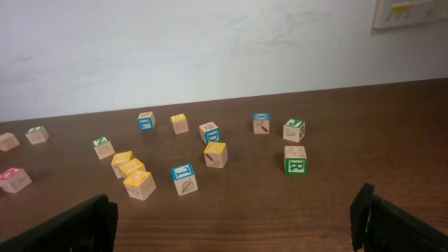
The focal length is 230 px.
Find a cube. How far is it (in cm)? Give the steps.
Location: (296, 161)
Opposite edges: (295, 146), (295, 173)
Apparent size = 173 - 146 = 27 px
True size ~ 4.1 cm
Distance from the camera = focal length * true size / apparent size = 230 * 4.1 / 27 = 34.9 cm
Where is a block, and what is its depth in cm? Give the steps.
Location: (183, 172)
Opposite edges: (180, 166), (189, 192)
Apparent size = sqrt((189 - 180)**2 + (192 - 166)**2) = 28 px
True size ~ 4.1 cm
Distance from the camera = focal length * true size / apparent size = 230 * 4.1 / 28 = 33.7 cm
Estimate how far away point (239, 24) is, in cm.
53.7
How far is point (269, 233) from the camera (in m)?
0.264
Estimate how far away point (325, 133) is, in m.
0.430
